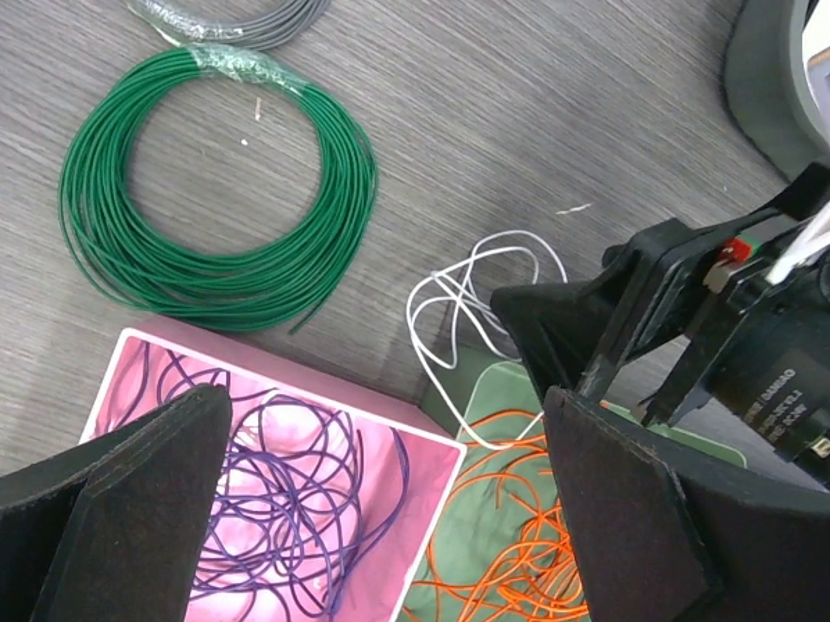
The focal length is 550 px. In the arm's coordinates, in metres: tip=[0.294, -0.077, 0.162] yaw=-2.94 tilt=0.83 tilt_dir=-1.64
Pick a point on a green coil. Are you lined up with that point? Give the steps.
Green coil: at (253, 290)
Where the gripper would land, going straight down: (309, 346)
Offset right in the picture ≈ -0.029 m
Offset up in the picture ≈ 0.029 m
Picture right, in the arm's axes = (cos(yaw), sin(yaw)) = (cos(-2.94), sin(-2.94)) = (-0.980, -0.200)
Picture up, in the arm's axes = (-sin(yaw), cos(yaw)) = (0.200, -0.980)
Move = offset right · picture right + offset up · picture up = -0.029 · (-0.980, -0.200) + 0.029 · (0.200, -0.980) = (0.034, -0.023) m
New position = tip + move = (0.294, -0.077) + (0.034, -0.023) = (0.328, -0.100) m
Length of the move = √(0.034² + (-0.023)²) = 0.041 m
Lined up (within 0.02 m)? 0.041 ≥ 0.02, so no
